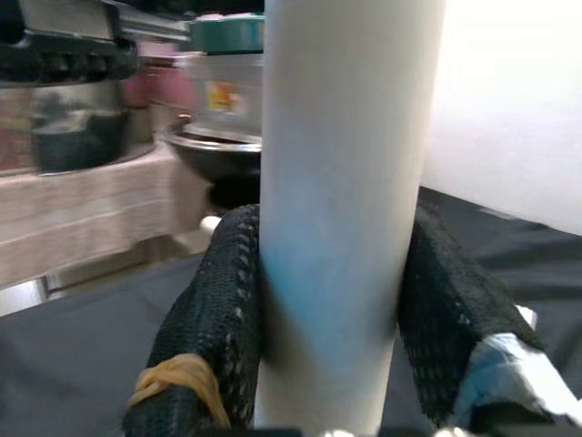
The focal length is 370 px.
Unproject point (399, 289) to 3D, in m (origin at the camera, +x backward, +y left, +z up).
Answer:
(-0.076, -0.022, -0.015)

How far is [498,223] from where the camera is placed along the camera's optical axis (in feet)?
1.817

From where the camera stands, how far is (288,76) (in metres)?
0.061

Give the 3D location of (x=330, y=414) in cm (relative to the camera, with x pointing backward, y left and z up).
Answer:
(-8.0, -0.9, -4.4)

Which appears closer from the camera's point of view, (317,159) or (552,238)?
(317,159)

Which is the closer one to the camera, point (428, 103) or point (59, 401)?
point (428, 103)

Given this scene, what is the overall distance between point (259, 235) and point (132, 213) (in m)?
0.855

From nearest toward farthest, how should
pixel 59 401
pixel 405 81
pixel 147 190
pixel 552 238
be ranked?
pixel 405 81 < pixel 59 401 < pixel 552 238 < pixel 147 190

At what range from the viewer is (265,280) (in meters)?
0.075

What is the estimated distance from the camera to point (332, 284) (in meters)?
0.068

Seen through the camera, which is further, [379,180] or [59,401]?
[59,401]

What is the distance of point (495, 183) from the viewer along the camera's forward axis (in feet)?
1.977

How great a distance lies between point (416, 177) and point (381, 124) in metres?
0.013

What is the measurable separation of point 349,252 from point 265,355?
3.2 cm

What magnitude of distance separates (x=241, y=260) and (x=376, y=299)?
0.027m

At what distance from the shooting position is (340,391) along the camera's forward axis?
0.257 ft

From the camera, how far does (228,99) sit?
25.19 inches

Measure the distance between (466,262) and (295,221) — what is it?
31 mm

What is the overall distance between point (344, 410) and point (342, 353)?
16mm

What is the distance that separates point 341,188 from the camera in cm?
6.3

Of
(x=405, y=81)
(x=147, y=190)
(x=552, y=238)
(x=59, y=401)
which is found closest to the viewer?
(x=405, y=81)

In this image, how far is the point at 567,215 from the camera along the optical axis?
540 mm

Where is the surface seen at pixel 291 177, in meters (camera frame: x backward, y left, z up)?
(-0.065, 0.000, 0.007)
